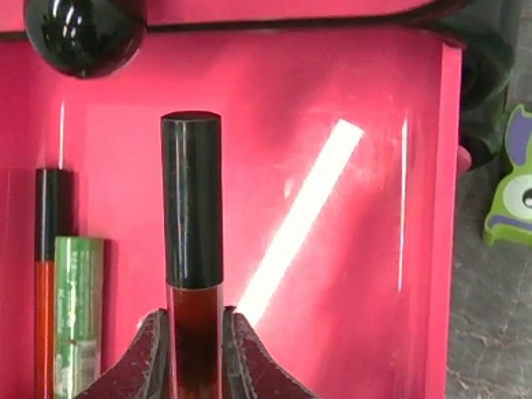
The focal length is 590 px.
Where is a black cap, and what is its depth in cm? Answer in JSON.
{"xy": [189, 127], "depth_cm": 12.6}
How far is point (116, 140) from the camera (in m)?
0.238
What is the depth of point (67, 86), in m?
0.246
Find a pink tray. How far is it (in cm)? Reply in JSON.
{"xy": [334, 99], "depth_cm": 20.1}
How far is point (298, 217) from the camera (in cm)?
20.7
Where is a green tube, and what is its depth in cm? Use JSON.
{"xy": [77, 249], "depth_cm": 22.9}
